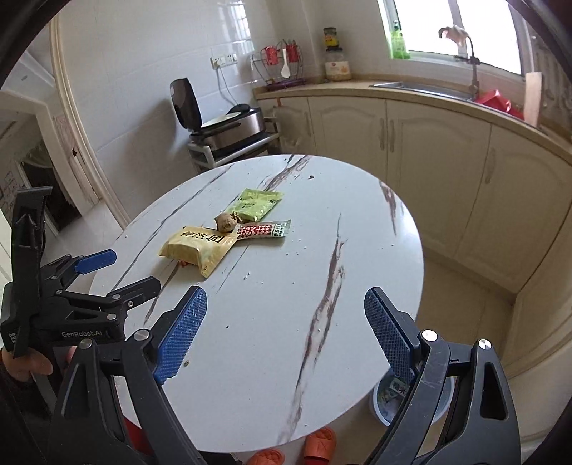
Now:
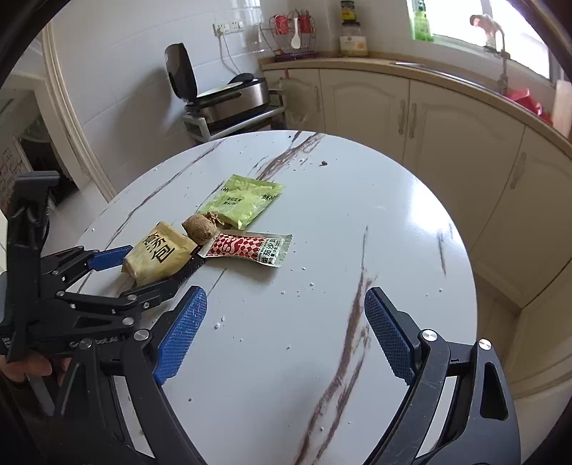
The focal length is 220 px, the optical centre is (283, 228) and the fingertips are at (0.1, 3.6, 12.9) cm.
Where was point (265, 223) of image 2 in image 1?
[272, 216]
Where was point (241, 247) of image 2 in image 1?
[259, 230]
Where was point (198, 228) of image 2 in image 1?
[226, 221]
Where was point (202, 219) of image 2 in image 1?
[228, 215]
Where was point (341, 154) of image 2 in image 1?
[324, 170]
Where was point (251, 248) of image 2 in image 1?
[265, 230]
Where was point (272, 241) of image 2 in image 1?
[279, 224]
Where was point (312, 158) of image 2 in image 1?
[303, 174]
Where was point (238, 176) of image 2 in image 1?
[249, 190]
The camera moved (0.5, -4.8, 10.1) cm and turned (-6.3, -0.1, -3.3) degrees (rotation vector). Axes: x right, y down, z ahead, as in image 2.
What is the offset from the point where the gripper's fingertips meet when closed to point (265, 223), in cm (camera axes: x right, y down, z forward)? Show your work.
Same point in image 1: (272, 216)
Lens distortion: small
With the camera's turn undone = (272, 216) rotated by (6.3, 0.1, 3.3) degrees = (274, 191)
Parallax in y = 191 - 223 = -32 px
Pixels from centre = 191 - 228 = -37 px
Depth = (focal length * move down - pixels from centre * move ahead) / parallax = (220 * (-4.8) - (-37) * 10.1) / (-32) = (-1056 - (-373.7)) / (-32) = -682.3 / (-32) = 21.3 cm
Right of the camera = (x - centre x) * depth / focal length = (265 - 283) * 21.3 / 220 = -1.7 cm
Down from the camera = (y - centre y) * depth / focal length = (223 - 228) * 21.3 / 220 = -0.5 cm
From the fingertips = (right, down, depth) - fingertips = (-1.7, -0.5, 21.3) - (0.1, 3.6, 12.9) = (-1.8, -4.1, 8.4) cm
Is that point where the fingertips would close? no
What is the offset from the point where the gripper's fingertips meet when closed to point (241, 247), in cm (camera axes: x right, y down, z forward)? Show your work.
Same point in image 1: (259, 230)
Lens distortion: small
With the camera's turn undone = (259, 230) rotated by (6.3, 0.1, 3.3) degrees = (260, 204)
Parallax in y = 204 - 247 = -43 px
Pixels from centre = 204 - 228 = -24 px
Depth = (focal length * move down - pixels from centre * move ahead) / parallax = (220 * (-4.8) - (-24) * 10.1) / (-43) = (-1056 - (-242.4)) / (-43) = -813.6 / (-43) = 18.9 cm
Right of the camera = (x - centre x) * depth / focal length = (241 - 283) * 18.9 / 220 = -3.6 cm
Down from the camera = (y - centre y) * depth / focal length = (247 - 228) * 18.9 / 220 = 1.6 cm
From the fingertips = (right, down, depth) - fingertips = (-3.6, 1.6, 18.9) - (0.1, 3.6, 12.9) = (-3.7, -2.0, 6.0) cm
Is that point where the fingertips would close? no
